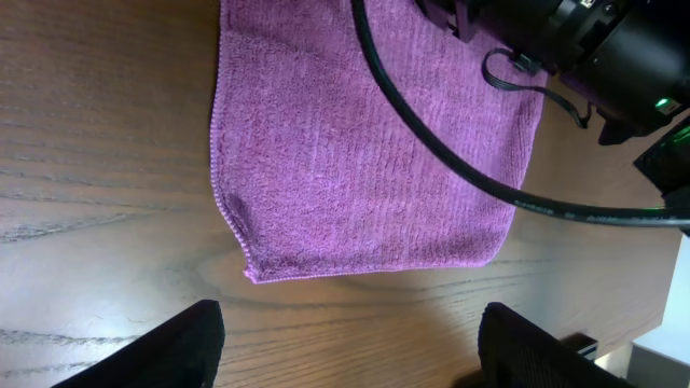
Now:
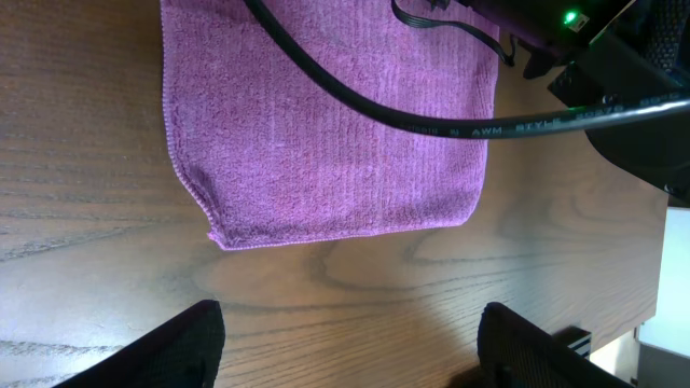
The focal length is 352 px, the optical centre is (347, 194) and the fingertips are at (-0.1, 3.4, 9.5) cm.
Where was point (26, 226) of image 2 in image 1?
[20, 209]
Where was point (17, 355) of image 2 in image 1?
[9, 344]
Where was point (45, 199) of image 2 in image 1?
[42, 180]
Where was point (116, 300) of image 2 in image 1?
[117, 290]
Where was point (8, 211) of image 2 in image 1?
[1, 191]
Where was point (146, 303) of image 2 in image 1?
[147, 295]
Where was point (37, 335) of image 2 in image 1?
[30, 324]
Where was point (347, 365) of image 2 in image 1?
[352, 365]
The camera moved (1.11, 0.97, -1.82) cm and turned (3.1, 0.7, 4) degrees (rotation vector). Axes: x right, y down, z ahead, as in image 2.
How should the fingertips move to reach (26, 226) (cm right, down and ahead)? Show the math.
In image 1: (20, 209)
Lens distortion: small
Corrected for the turn = (20, 209) rotated by (-3.1, -0.7, -4) degrees = (13, 252)
Shift in y = 252 - 226 = 26 px
Pixels from centre = 252 - 194 = 58 px
Depth = (focal length · move down - pixels from centre · move ahead) / shift = (352 · 0.97 - 58 · (-1.82)) / 26 = (341.44 - (-105.56)) / 26 = 447 / 26 = 17.2 cm
Right of the camera ≈ -16.0 cm
Down from the camera ≈ 1.6 cm
Offset = (right, down, depth) - fingertips = (-16.0, 1.6, 17.2) - (-0.1, 3.4, 9.5) = (-15.9, -1.8, 7.7) cm
Between the fingers? no
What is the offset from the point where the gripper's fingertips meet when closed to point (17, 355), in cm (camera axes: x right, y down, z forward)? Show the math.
In image 1: (9, 344)
Lens distortion: small
Corrected for the turn = (9, 344) rotated by (-3.1, -0.7, -4) degrees = (4, 394)
Shift in y = 394 - 355 = 39 px
Pixels from centre = 394 - 194 = 200 px
Depth = (focal length · move down - pixels from centre · move ahead) / shift = (352 · 0.97 - 200 · (-1.82)) / 39 = (341.44 - (-364)) / 39 = 705.44 / 39 = 18.1 cm
Right of the camera ≈ -17.2 cm
Down from the camera ≈ 8.3 cm
Offset = (right, down, depth) - fingertips = (-17.2, 8.3, 18.1) - (-0.1, 3.4, 9.5) = (-17.1, 4.9, 8.6) cm
Between the fingers? no
